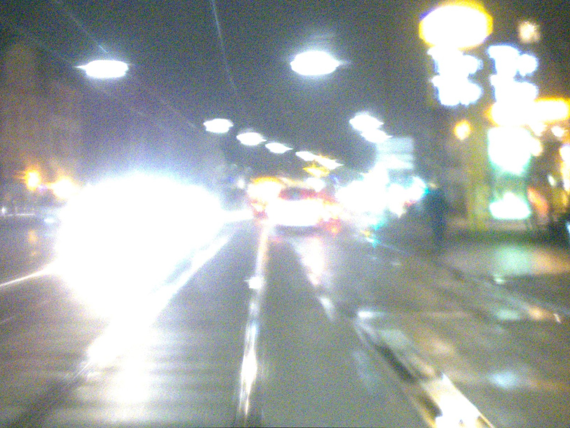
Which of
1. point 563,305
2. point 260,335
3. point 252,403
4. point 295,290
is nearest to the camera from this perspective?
point 252,403

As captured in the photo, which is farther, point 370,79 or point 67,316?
point 370,79

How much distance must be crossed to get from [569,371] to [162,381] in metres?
3.75

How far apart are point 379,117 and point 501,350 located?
4913 cm

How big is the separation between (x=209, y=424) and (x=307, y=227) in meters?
41.6

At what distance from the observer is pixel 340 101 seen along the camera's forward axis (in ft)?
200

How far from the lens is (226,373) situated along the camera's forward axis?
34.7 ft

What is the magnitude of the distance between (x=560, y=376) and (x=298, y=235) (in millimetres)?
39128

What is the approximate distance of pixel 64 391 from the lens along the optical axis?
985cm

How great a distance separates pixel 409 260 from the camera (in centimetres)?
6103

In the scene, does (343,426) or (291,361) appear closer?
(343,426)

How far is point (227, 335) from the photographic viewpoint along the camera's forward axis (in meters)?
13.6

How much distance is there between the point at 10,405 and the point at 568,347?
646cm

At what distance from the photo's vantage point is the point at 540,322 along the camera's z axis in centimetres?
1539

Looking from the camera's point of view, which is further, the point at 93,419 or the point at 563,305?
the point at 563,305

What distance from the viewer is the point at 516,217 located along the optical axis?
37.7 meters

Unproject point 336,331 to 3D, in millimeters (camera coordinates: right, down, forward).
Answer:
(595, 1351, 14118)

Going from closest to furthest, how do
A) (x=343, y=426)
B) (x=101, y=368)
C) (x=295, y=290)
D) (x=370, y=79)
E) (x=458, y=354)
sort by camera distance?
(x=343, y=426) → (x=101, y=368) → (x=458, y=354) → (x=295, y=290) → (x=370, y=79)

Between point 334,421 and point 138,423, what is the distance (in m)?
1.36

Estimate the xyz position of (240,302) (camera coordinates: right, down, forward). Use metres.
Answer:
(-0.66, 1.30, 17.94)

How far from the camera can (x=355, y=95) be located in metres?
61.2

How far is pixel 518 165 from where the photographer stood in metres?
37.7

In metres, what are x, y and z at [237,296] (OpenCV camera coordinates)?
(-0.75, 1.30, 19.38)
